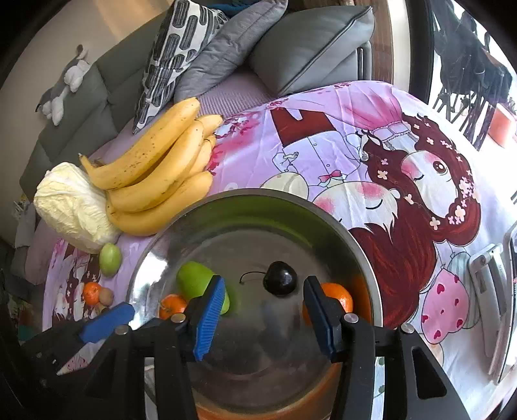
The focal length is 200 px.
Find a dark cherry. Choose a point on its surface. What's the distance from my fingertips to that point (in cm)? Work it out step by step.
Where the fingertips would meet: at (263, 282), depth ≈ 12.9 cm
Dark cherry: at (280, 279), depth ≈ 15.1 cm
Ahead = object depth − fingertip depth = 15.1 − 12.9 = 2.2 cm
Right of the fingertips ≈ 1.3 cm
Down from the fingertips ≈ 0.4 cm
Total distance = √(ahead² + right² + down²) = √(2.2² + 1.3² + 0.4²) = 2.6 cm
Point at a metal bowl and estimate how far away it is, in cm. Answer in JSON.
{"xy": [264, 366], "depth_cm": 13.8}
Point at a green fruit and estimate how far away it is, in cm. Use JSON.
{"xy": [110, 257], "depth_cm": 22.5}
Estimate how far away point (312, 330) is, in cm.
14.2
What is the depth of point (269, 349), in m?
0.144
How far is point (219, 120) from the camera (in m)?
0.255
